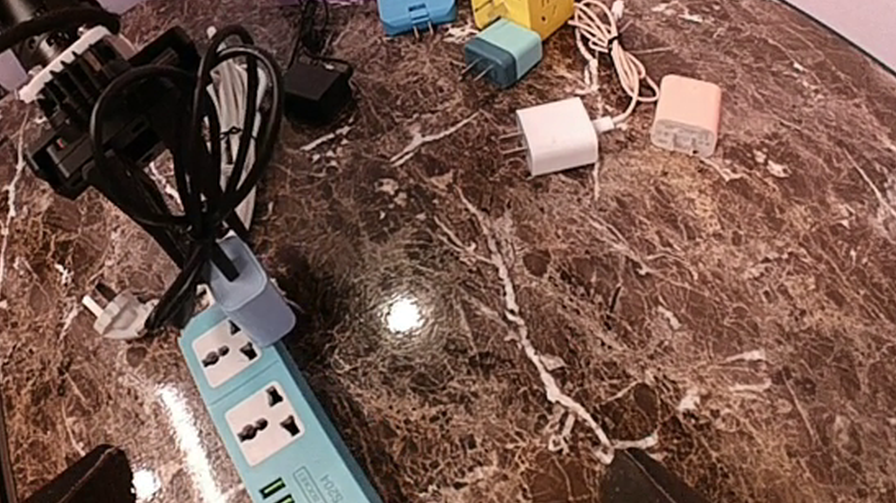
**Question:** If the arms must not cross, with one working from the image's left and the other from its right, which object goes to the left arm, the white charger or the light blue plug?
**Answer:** the light blue plug

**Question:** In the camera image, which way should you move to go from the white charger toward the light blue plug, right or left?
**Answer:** left

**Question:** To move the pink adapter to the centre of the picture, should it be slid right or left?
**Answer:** left

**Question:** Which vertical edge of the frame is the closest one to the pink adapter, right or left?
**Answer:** right

